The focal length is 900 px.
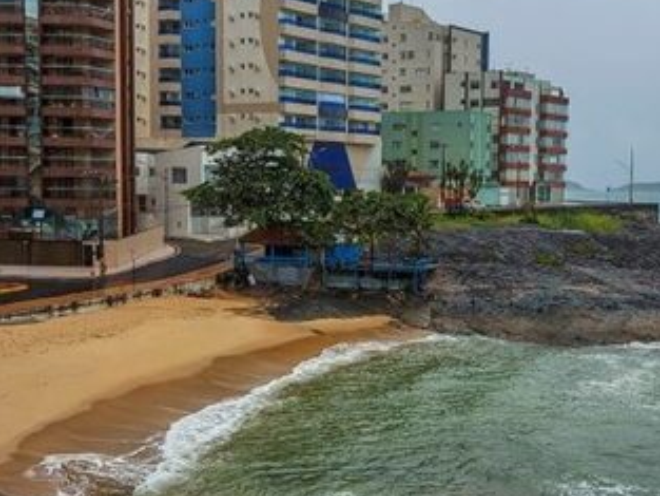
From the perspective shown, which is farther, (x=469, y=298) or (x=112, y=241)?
(x=112, y=241)

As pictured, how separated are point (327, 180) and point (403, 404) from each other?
92.9ft

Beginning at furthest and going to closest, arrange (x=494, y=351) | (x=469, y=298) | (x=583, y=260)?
(x=583, y=260) → (x=469, y=298) → (x=494, y=351)

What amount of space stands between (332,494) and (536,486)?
222 inches

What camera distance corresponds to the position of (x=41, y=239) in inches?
2906

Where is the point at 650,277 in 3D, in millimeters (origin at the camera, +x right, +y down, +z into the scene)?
(23998, 2254, 65268)

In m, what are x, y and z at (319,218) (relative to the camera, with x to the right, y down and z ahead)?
(-0.61, -1.94, 59.27)

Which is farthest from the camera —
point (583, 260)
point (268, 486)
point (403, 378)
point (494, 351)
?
point (583, 260)

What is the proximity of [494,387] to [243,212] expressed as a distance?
85.6 ft

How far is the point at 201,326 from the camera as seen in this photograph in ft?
157

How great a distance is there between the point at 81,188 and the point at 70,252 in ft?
26.9

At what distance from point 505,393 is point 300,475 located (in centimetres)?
1338

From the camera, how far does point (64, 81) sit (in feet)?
250

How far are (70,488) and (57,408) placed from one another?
7.49 meters

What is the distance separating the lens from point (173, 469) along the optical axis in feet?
86.7

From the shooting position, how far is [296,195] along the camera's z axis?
58968 millimetres

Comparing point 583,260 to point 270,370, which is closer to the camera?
point 270,370

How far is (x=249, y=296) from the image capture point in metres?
57.8

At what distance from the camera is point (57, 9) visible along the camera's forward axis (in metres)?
76.2

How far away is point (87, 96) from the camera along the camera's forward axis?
7668 centimetres

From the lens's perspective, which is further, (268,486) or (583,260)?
(583,260)

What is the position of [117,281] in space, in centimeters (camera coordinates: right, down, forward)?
(-1445, 229, 6404)

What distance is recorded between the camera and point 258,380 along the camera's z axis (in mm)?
38933
